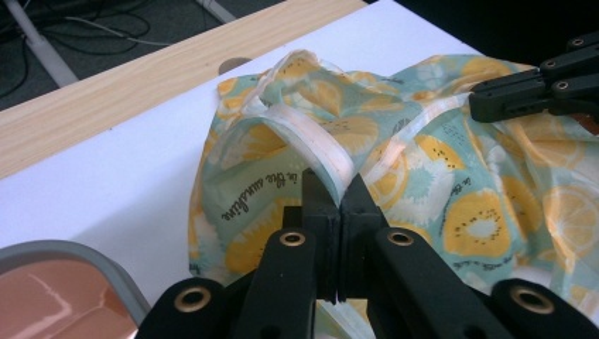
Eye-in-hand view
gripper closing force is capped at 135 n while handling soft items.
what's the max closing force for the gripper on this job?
the closing force is capped at 135 n.
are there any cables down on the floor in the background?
yes, top left
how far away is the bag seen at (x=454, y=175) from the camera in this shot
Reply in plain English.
The bag seen at (x=454, y=175) sits 171 mm from the camera.
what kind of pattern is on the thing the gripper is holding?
it has yellow citrus fruit and white flowers on a pale blue-green background.
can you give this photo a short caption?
a black gripper pinches the edge of a crumpled lemon-print bag on a white table.
